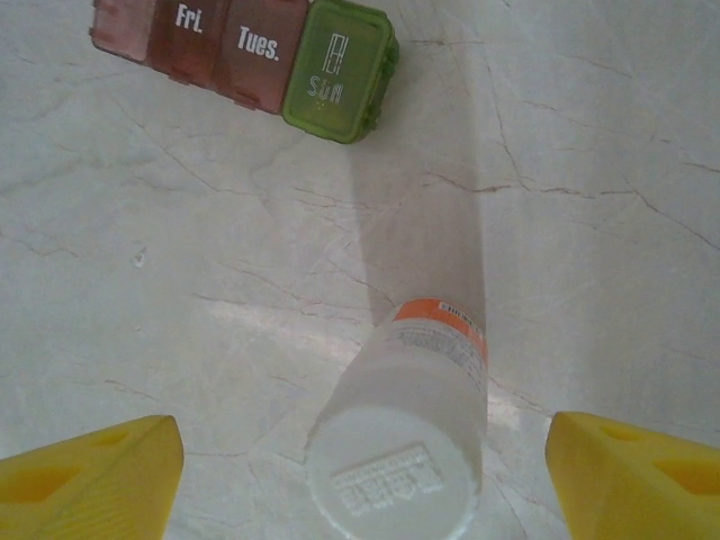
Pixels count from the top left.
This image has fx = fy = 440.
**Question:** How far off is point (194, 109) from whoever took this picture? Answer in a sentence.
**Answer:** Point (194, 109) has a depth from the camera of 7.2 inches.

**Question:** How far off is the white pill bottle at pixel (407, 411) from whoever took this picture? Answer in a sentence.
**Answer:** The white pill bottle at pixel (407, 411) has a depth from the camera of 3.8 inches.

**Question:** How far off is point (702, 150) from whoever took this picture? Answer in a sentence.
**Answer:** Point (702, 150) has a depth from the camera of 5.4 inches.

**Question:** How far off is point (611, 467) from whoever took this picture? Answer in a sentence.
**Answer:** Point (611, 467) has a depth from the camera of 2.8 inches.

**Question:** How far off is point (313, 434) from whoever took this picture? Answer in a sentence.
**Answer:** Point (313, 434) has a depth from the camera of 4.1 inches.

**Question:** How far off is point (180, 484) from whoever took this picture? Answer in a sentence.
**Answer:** Point (180, 484) has a depth from the camera of 8.9 inches.

